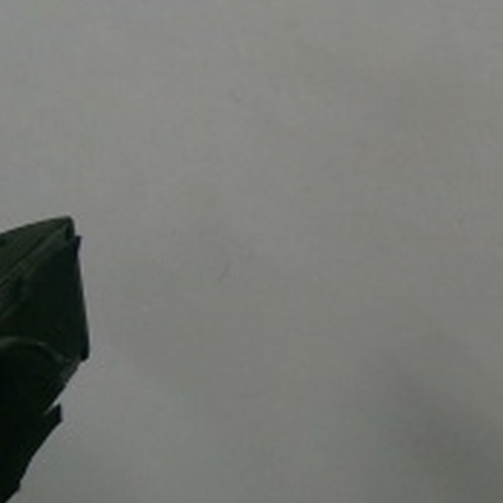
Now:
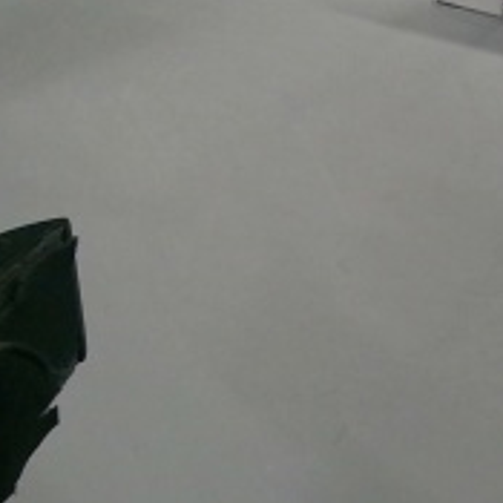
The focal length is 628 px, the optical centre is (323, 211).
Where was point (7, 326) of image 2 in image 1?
on the gripper
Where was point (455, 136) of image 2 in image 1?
out of view
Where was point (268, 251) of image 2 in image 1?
[149, 85]
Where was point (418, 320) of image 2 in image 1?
[315, 159]
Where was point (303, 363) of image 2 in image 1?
[184, 205]
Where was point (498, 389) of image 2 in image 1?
[398, 230]
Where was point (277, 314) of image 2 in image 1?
[156, 154]
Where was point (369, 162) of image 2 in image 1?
out of view
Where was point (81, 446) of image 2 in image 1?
out of view
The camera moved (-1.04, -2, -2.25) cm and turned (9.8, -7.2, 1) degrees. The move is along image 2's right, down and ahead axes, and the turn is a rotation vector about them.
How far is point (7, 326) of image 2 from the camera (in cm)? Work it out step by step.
In image 1: it moves with the camera, so can't triangulate
Depth by eye ≈ 7.1 cm
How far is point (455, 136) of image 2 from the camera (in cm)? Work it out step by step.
In image 1: out of view, so can't triangulate
Depth by eye ≈ 26.0 cm
